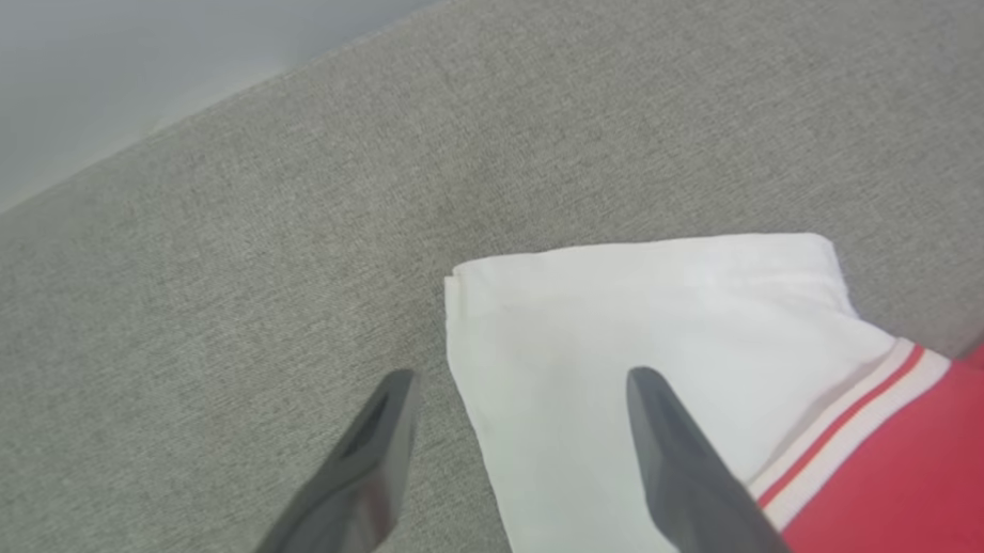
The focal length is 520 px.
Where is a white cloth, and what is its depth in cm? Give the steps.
Location: (720, 311)
Edges: (485, 461), (889, 350)
Size in pixels = sqrt((889 - 485)**2 + (461 - 350)**2) = 419 px
Real size ~ 14.5 cm
Depth = focal length * real size / size in pixels = 520 * 14.5 / 419 = 18.0 cm
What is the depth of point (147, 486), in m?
0.167
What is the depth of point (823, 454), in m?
0.175
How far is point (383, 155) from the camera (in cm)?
19.3
